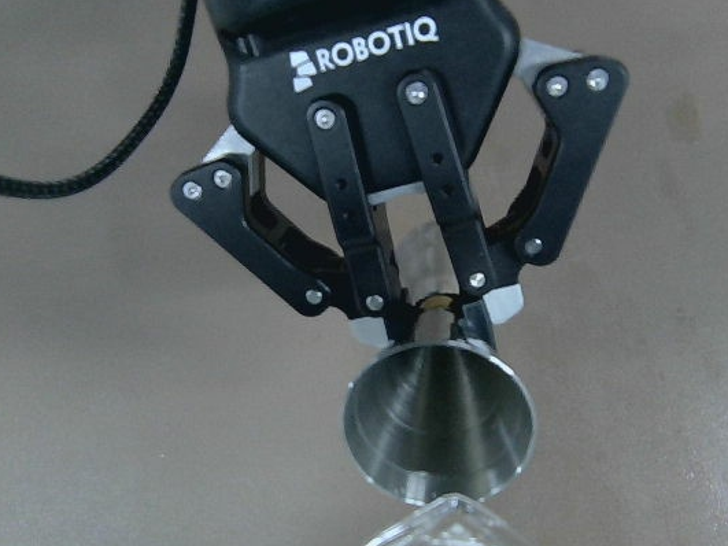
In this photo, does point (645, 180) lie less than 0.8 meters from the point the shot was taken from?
yes
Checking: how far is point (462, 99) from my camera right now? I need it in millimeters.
169 millimeters
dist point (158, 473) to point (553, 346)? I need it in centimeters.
25.2 centimeters
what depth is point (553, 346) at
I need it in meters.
0.362 meters
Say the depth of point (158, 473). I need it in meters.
0.392 meters
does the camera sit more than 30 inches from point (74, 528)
no
